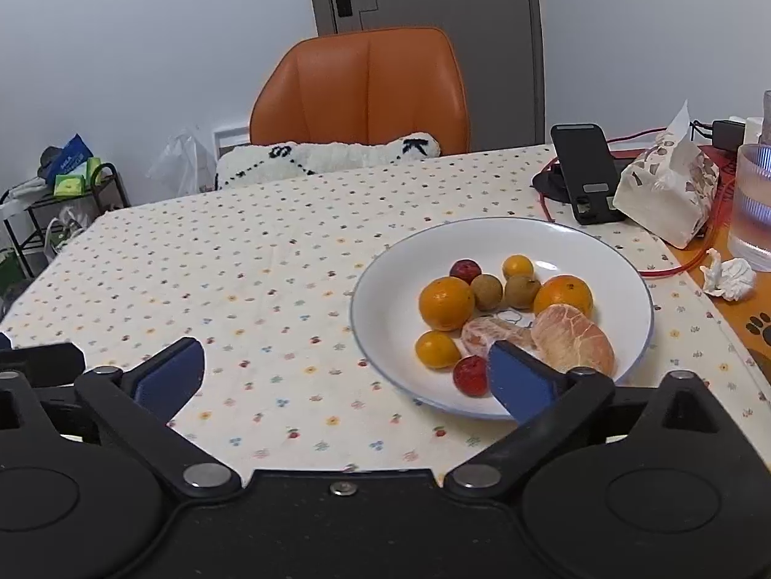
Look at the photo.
if the fingers only open to 0.66in, is the small fruit at (444, 300) too wide for them?
A. Yes
B. No
Answer: A.
With respect to the small fruit at (444, 300), what is the relative position of the white plate at (386, 322) along the camera's left/right, up/down and forward/back axes?
A. right: 1.5in; down: 0.7in; forward: 0.6in
B. left: 1.5in; down: 0.7in; forward: 0.6in
Answer: B.
